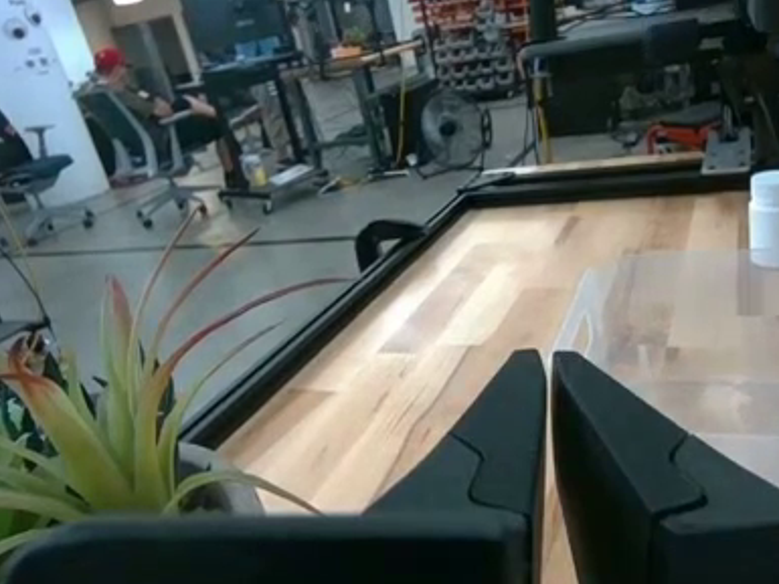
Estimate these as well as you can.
Q: tcp to the plant at (x=106, y=473) along the approach axis, how far
(1) 5 mm (2) 11 mm (3) 23 mm
A: 3
Q: need to line up on the plant at (x=106, y=473), how much each way
(1) left 95 mm; up 37 mm (2) right 95 mm; up 37 mm (3) left 95 mm; down 37 mm (4) right 95 mm; down 37 mm
A: 3
